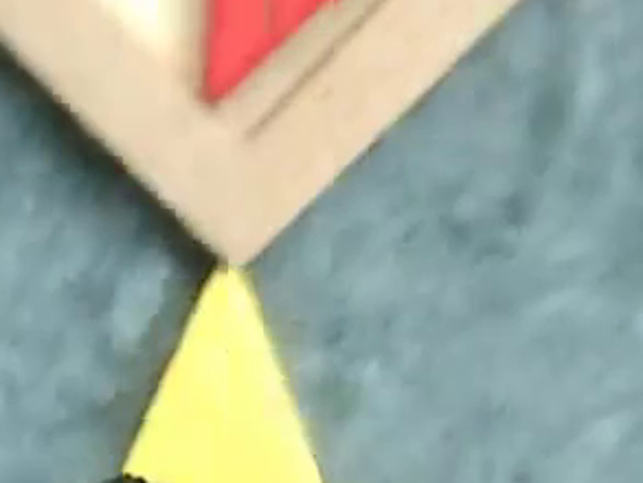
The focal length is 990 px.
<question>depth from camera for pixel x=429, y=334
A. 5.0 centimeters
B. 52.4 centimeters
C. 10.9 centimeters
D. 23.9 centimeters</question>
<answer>C.</answer>
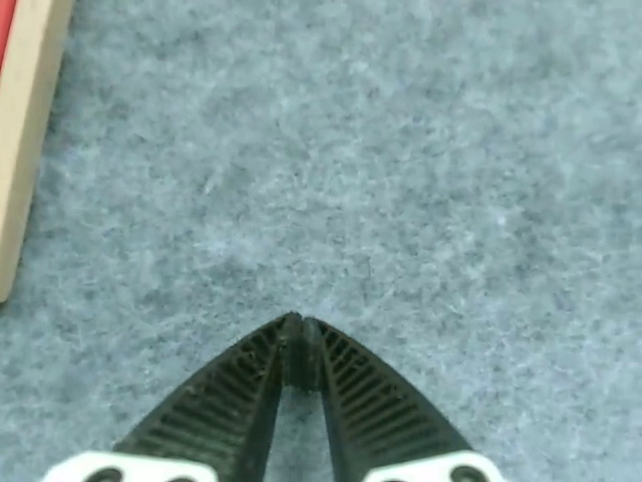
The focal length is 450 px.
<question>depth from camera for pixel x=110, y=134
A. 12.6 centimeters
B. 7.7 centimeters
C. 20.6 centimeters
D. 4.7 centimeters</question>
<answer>A.</answer>
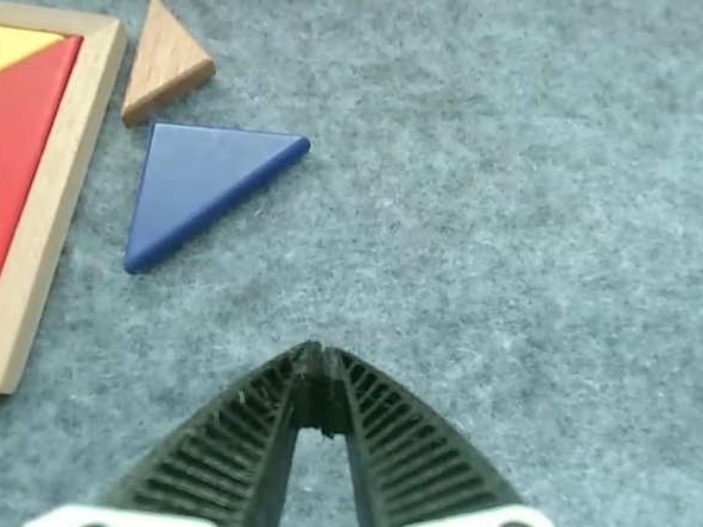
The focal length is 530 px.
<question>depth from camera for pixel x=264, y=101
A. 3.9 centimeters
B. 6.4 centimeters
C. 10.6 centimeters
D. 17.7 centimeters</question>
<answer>D.</answer>
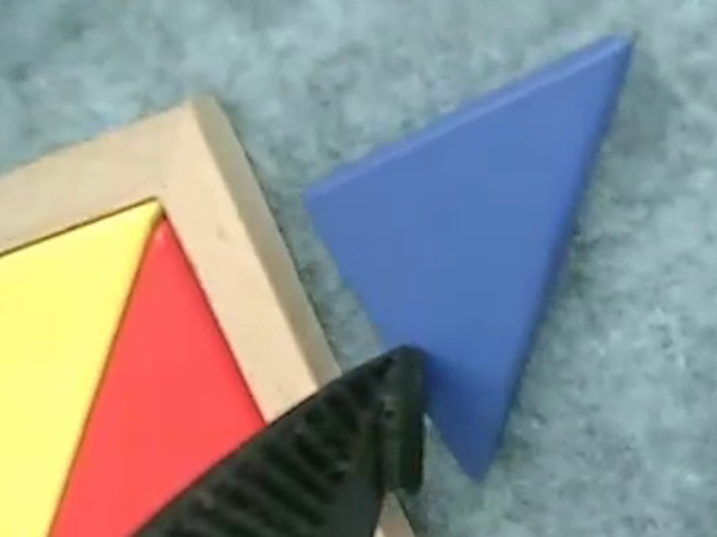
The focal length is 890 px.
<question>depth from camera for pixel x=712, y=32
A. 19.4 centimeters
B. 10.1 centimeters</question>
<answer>B.</answer>
